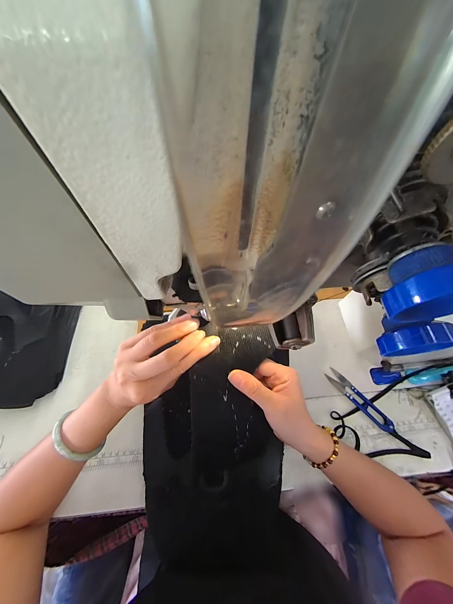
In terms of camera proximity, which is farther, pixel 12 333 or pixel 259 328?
pixel 12 333

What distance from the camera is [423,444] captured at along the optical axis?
0.352 m

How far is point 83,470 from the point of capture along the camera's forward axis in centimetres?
33.3

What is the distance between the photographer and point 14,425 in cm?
36.7

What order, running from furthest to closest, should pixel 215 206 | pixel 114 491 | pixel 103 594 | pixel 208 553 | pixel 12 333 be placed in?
pixel 103 594
pixel 12 333
pixel 114 491
pixel 208 553
pixel 215 206

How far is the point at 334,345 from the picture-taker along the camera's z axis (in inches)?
16.70

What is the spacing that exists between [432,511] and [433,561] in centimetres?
5.4

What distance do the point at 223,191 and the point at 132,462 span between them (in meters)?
0.409

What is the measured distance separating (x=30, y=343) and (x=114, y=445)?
0.228 metres

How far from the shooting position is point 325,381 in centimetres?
40.0

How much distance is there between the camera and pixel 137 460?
33.9 cm

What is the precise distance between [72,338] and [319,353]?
1.562ft

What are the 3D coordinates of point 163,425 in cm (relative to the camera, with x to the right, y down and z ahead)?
(-9.6, 18.9, 34.6)

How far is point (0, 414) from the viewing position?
373 millimetres

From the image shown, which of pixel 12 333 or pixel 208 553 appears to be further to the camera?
pixel 12 333

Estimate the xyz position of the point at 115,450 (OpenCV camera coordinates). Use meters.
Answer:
(-0.170, 0.228, 0.348)

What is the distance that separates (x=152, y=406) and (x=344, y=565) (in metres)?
0.515

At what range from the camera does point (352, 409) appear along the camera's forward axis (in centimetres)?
37.3

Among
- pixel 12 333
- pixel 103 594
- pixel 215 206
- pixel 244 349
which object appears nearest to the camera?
pixel 215 206

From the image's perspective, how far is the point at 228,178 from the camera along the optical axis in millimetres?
64

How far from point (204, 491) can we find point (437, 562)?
260 mm

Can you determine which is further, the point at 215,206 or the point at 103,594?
the point at 103,594

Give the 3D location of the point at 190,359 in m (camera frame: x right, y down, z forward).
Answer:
(-0.034, 0.055, 0.219)
